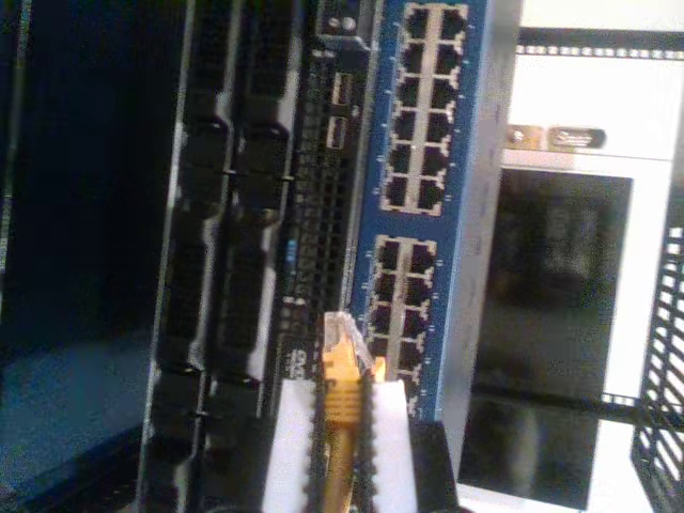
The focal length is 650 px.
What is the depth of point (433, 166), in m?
0.276
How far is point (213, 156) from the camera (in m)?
0.292
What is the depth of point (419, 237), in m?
0.278
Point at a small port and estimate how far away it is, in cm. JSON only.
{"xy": [343, 79], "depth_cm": 27.7}
